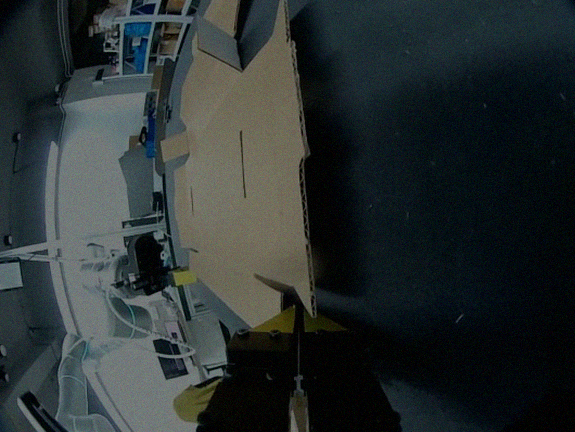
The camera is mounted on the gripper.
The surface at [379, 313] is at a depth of 7 cm.
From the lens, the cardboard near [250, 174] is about 13 cm away.
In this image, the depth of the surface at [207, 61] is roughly 22 cm.
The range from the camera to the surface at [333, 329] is 8 cm.
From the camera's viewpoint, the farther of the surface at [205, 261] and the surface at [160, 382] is the surface at [160, 382].
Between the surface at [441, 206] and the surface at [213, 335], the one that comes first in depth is the surface at [441, 206].
